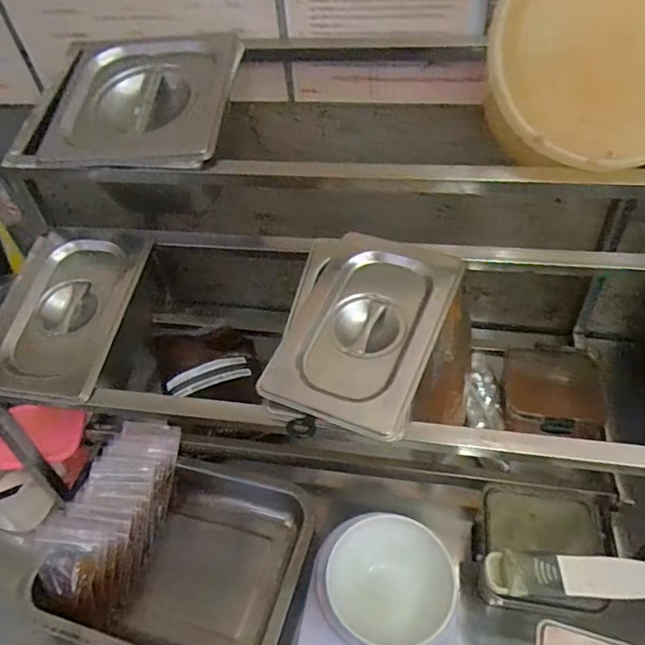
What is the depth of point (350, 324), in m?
0.422
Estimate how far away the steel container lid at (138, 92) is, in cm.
51.3
